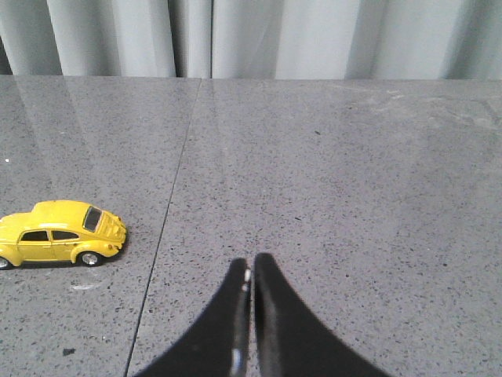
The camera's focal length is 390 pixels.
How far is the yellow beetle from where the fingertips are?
about 0.227m
